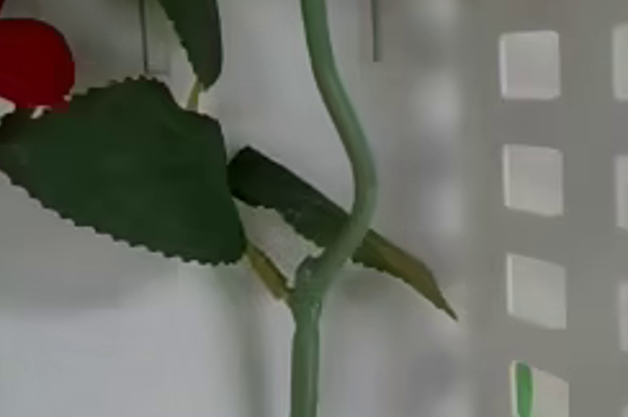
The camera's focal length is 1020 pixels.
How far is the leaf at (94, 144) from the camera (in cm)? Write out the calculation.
Real size ≈ 4.1 cm
Edges: (11, 113), (230, 196)
Size in pixels = √((230 − 11)² + (196 − 113)²) = 234 px
Depth = focal length × real size ÷ size in pixels = 1020 × 4.1 ÷ 234 = 17.9 cm
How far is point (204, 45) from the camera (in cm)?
20.4
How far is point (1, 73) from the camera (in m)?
0.136
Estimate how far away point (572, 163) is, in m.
0.211
